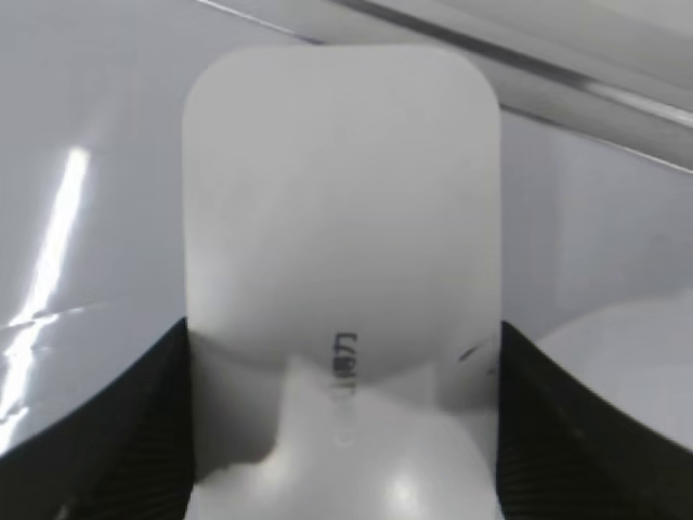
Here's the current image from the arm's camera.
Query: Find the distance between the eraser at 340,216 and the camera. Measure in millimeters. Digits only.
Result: 100
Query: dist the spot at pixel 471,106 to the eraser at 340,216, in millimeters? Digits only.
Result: 31
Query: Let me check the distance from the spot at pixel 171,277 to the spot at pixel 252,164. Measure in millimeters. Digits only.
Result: 53
